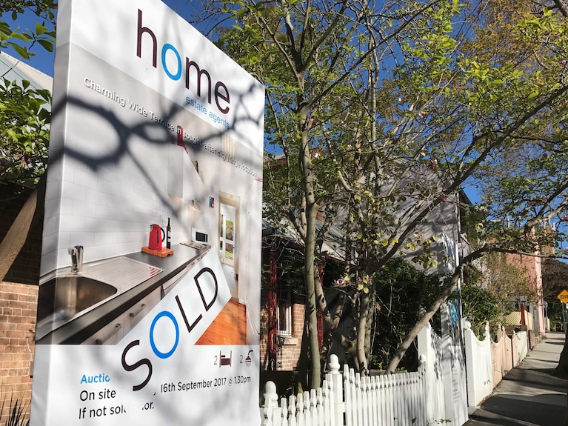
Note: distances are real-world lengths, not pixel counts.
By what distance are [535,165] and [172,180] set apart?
871 cm

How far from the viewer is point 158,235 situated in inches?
102

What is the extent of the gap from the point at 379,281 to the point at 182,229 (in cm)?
814

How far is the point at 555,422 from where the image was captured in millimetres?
11431

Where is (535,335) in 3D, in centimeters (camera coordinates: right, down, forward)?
(1816, 889, 4095)

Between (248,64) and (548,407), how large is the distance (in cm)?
1149

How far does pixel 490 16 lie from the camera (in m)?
11.3

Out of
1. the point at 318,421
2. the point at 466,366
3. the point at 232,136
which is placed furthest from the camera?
the point at 466,366

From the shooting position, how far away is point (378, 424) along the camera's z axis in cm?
653

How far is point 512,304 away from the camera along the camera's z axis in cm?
2843

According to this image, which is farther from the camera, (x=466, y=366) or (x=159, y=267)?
(x=466, y=366)

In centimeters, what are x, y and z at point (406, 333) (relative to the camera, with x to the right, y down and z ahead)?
(228, 225, 1055)

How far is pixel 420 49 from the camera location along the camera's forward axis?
24.3ft

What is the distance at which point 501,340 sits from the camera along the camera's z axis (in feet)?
60.7

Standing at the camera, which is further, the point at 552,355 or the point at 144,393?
the point at 552,355

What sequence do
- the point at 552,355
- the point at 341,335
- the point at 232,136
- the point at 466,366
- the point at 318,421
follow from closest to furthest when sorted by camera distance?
the point at 232,136 → the point at 318,421 → the point at 341,335 → the point at 466,366 → the point at 552,355

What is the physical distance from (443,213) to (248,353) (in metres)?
12.1

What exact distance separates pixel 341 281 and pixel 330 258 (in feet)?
11.3

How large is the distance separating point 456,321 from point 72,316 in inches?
394

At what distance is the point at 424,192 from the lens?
25.3ft

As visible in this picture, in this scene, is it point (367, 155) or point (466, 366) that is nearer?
point (367, 155)

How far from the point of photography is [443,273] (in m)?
10.9

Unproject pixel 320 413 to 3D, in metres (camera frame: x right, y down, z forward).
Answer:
(0.33, 1.80, 5.06)
